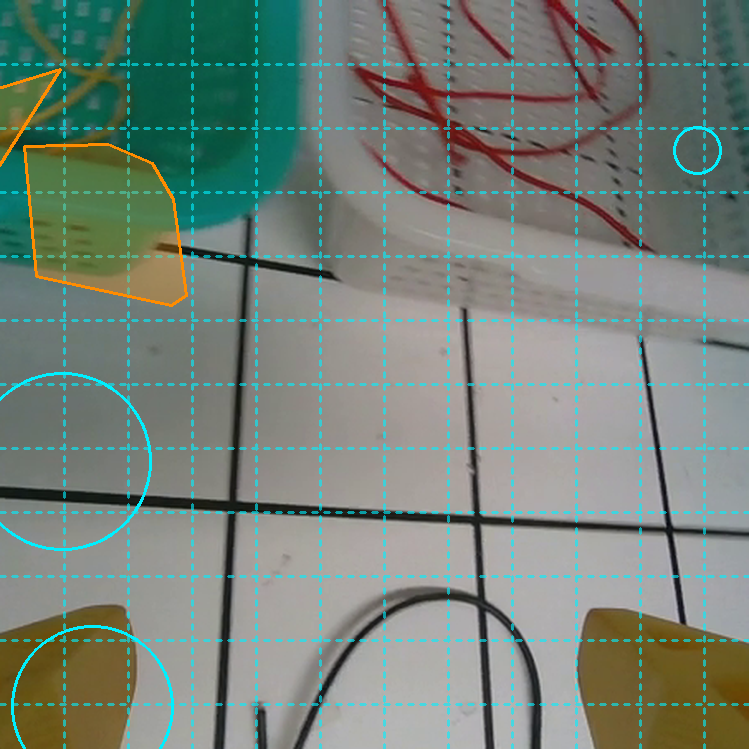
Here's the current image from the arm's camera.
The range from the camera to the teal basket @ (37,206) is 13.9 centimetres.
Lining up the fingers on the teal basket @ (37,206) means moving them 6.8 centimetres left and 4.8 centimetres up.
